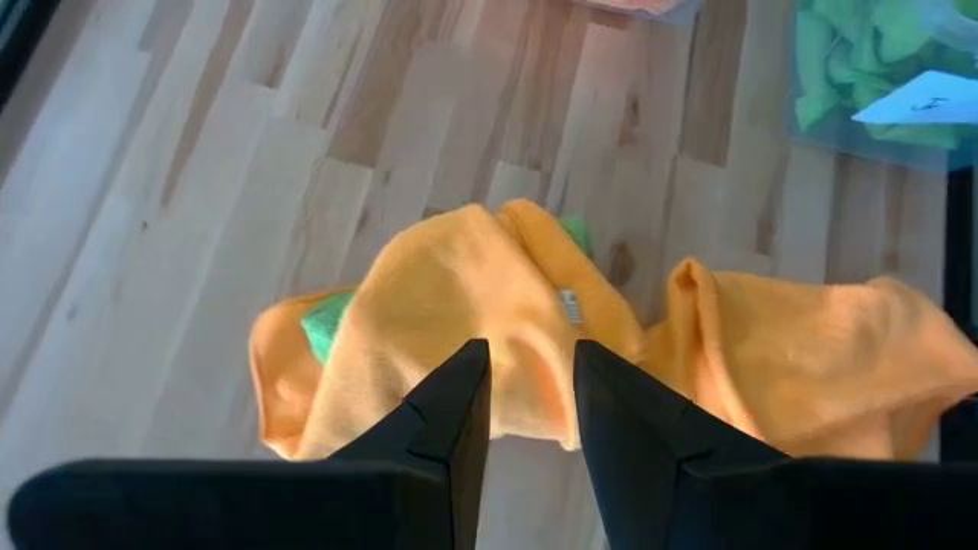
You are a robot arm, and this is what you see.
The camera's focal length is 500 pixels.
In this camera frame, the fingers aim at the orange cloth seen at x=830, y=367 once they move down.
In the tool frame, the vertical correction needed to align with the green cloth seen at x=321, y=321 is 79mm down.
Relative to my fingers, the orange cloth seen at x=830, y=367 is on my right.
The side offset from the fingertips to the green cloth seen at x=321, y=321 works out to 121mm to the left.
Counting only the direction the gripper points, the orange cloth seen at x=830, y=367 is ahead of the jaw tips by 196mm.
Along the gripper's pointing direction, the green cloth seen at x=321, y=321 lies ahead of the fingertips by 195mm.
